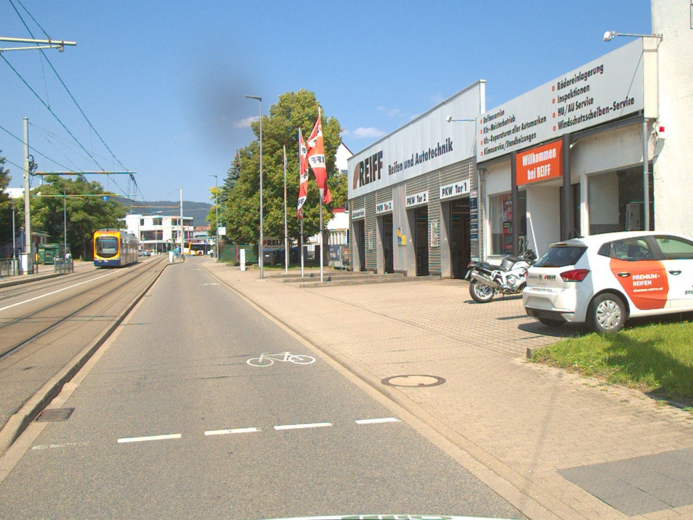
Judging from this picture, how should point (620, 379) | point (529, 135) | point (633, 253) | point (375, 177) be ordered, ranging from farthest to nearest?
point (375, 177) → point (529, 135) → point (633, 253) → point (620, 379)

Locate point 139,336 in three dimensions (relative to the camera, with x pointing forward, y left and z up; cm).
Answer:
(1353, 398, -140)

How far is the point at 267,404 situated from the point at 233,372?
1870mm

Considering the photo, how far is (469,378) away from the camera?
26.5 ft

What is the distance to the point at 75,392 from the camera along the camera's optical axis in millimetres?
8222

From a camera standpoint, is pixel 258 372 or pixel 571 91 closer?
pixel 258 372

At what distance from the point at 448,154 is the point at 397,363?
758 inches

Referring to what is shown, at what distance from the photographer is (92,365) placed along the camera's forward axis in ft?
33.4

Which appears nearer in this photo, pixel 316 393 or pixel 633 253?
pixel 316 393

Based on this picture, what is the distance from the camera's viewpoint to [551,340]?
1020 centimetres

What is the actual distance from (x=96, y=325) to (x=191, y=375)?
256 inches

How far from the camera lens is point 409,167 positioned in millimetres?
32012

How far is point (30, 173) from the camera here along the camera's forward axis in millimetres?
47230

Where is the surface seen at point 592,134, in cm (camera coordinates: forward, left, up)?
(1748, -621, 302)

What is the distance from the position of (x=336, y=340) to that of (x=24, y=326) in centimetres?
662

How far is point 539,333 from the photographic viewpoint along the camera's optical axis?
11.1m

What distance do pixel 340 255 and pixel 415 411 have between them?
4068cm

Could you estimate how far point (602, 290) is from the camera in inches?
417

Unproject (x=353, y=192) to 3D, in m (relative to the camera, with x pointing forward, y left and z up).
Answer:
(42.48, -0.41, 3.91)

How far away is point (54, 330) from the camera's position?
13.8m

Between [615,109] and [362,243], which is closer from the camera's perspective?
[615,109]

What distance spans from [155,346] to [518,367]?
21.3 ft

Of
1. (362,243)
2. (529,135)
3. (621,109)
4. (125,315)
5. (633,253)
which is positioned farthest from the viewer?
(362,243)
